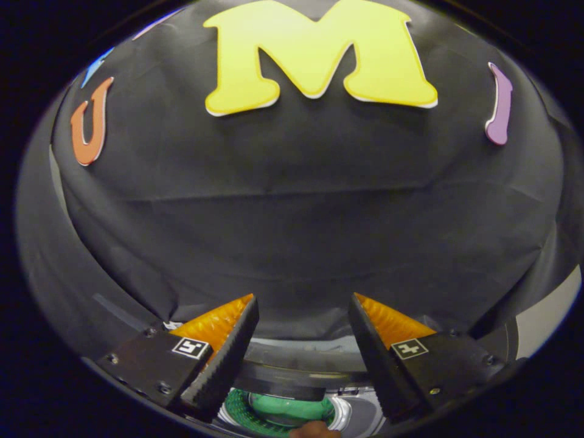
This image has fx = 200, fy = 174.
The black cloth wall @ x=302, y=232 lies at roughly 0.389 m from the camera.
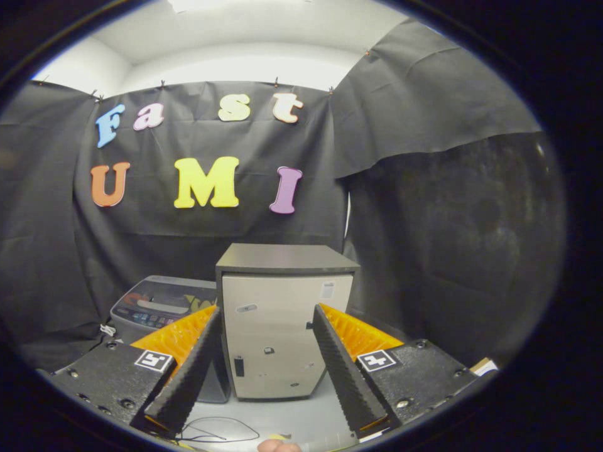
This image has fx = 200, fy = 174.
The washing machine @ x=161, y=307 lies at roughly 0.535 m from the camera.
